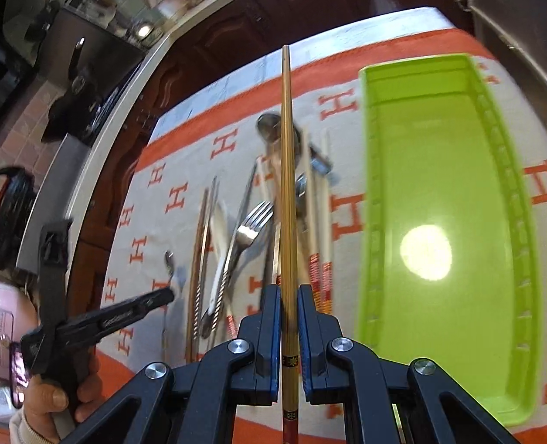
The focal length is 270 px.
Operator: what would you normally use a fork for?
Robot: eating food
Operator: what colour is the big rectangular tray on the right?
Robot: it's bright lime green.
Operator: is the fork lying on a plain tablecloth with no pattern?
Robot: no, the tablecloth has a repeating pattern on it.
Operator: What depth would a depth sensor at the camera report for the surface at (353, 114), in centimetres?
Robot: Roughly 27 centimeters.
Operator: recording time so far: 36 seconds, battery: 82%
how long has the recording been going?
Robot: 36 seconds
